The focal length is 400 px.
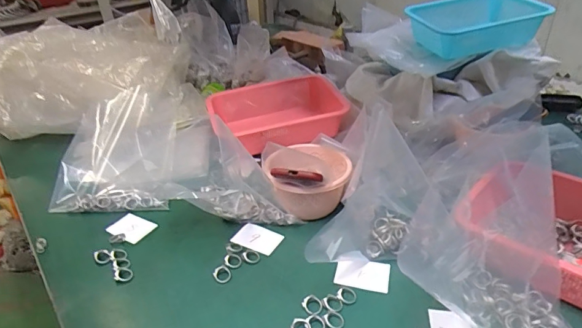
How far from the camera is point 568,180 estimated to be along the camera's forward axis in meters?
0.624

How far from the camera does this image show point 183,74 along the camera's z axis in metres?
1.075

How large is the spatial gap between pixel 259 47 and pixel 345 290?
2.350ft

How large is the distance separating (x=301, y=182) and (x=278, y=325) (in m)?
0.212

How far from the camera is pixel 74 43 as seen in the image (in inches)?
44.51

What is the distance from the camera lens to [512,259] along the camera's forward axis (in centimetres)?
54.5

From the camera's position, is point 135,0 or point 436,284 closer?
point 436,284

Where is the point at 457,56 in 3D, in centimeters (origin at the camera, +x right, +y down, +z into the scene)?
(35.3, -22.8, 86.0)

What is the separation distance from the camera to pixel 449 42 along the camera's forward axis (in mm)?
823

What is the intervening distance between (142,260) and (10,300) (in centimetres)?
122.5

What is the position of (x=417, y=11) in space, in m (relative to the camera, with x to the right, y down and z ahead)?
(0.302, -0.362, 0.962)

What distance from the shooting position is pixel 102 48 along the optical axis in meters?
1.103

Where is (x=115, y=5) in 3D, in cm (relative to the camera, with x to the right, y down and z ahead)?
(-104.3, -94.5, 240.5)

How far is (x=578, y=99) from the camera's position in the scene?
103.4cm

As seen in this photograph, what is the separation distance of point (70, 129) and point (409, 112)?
78.6 cm

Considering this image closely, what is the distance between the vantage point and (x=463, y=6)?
3.152 feet

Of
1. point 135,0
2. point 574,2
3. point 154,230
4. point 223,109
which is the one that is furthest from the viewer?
point 135,0

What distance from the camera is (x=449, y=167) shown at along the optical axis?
740 mm

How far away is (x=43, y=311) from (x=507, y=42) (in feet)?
5.334

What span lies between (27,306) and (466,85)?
1.596 m

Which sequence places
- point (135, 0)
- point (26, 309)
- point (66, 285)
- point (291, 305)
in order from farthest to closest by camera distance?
1. point (135, 0)
2. point (26, 309)
3. point (66, 285)
4. point (291, 305)
